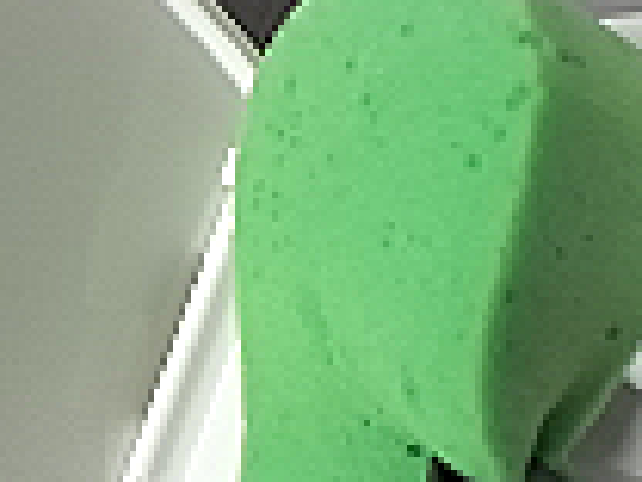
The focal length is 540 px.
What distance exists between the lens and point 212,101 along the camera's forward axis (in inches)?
10.50

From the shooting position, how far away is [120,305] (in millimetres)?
276

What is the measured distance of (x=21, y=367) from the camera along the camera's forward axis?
10.50 inches

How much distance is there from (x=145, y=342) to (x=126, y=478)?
7.3 cm

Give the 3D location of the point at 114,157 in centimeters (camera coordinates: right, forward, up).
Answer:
(-9.4, 25.8, 3.8)

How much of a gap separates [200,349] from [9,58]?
0.152 m

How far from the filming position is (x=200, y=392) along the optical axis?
0.917 feet

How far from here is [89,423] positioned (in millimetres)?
284

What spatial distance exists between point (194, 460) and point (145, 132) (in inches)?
6.42

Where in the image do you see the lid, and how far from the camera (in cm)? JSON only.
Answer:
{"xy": [15, 244], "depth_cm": 25.3}

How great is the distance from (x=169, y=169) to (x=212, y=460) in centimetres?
14.3

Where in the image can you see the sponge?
[466, 244]

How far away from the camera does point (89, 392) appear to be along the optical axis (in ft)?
0.919

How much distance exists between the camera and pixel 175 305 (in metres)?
0.285

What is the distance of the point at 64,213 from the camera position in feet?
0.844

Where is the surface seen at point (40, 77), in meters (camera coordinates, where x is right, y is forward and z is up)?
(-0.117, 0.240, 0.069)
